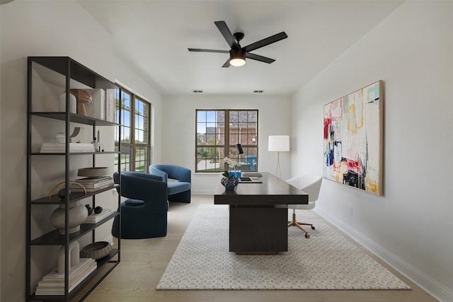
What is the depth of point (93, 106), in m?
2.10
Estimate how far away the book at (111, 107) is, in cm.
226.0
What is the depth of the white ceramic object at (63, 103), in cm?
179.1
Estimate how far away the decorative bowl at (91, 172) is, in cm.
205.7
